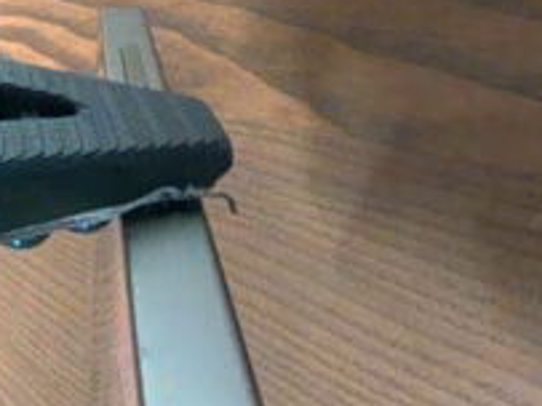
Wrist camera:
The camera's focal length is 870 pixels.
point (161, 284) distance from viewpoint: 0.067 metres
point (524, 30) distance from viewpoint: 0.196 metres
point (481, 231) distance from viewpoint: 0.194 metres
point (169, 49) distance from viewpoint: 0.280 metres
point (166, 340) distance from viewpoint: 0.060 metres
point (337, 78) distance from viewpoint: 0.229 metres
